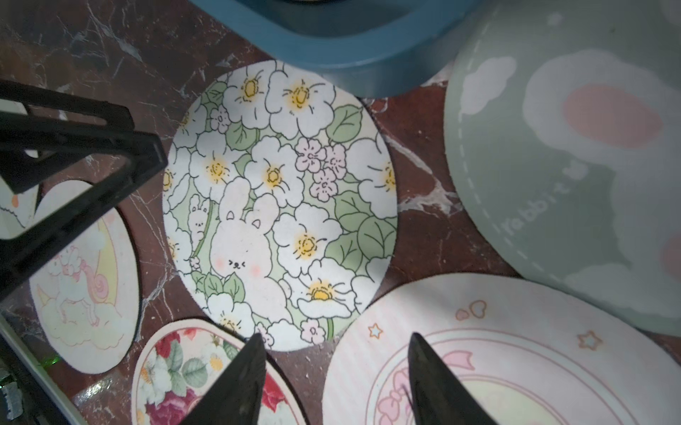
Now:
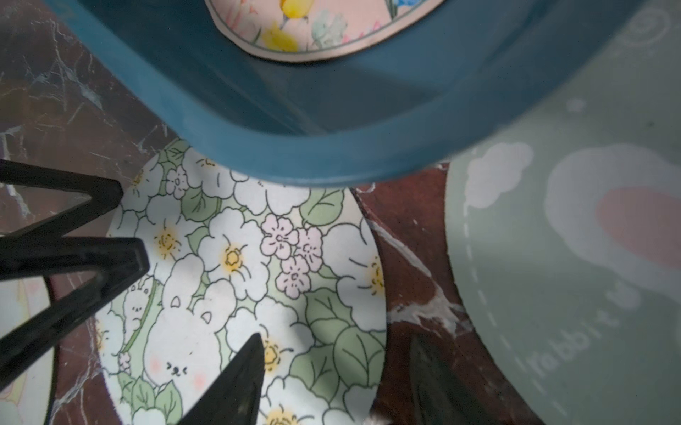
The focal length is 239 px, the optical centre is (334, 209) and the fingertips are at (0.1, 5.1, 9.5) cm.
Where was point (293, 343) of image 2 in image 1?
[326, 234]
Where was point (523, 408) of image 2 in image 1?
[497, 259]
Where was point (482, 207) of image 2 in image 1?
[473, 113]
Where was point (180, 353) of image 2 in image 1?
[238, 252]
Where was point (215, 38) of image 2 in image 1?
out of view
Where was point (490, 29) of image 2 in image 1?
out of view
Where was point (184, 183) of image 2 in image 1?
[226, 119]
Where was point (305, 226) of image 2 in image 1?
[331, 144]
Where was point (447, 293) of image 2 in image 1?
[444, 184]
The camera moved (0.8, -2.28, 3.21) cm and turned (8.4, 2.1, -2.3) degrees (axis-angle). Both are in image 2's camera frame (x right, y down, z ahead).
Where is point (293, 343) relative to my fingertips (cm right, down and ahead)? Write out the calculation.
Match in image 1: (326, 234)
Lens distortion: small, but non-square pixels can throw off triangulation
Depth ≈ 11.3 cm
Right of the camera ≈ -1.9 cm
Down from the camera ≈ 5.9 cm
From the fingertips = (right, down, depth) - fingertips = (-1.9, 5.9, 11.3) - (0.1, 5.1, 9.5) = (-2.0, 0.8, 1.8) cm
Would the fingertips close on that exact spot? maybe
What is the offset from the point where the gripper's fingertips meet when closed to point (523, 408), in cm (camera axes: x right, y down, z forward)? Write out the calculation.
Match in image 1: (497, 259)
Lens distortion: small
Corrected for the turn = (497, 259) rotated by (-8.4, -2.1, 2.3) degrees = (488, 302)
Shift in y = 302 - 408 = -106 px
Pixels from centre = 302 - 209 = 93 px
Depth = (focal length * move down - pixels from centre * move ahead) / shift = (239 * (-2.28) - 93 * 3.21) / (-106) = (-544.92 - 298.53) / (-106) = -843.45 / (-106) = 8.0 cm
Right of the camera ≈ 6.3 cm
Down from the camera ≈ 6.2 cm
From the fingertips = (right, down, depth) - fingertips = (6.3, 6.2, 8.0) - (0.1, 5.1, 9.5) = (6.2, 1.1, -1.5) cm
Would the fingertips close on that exact spot? no
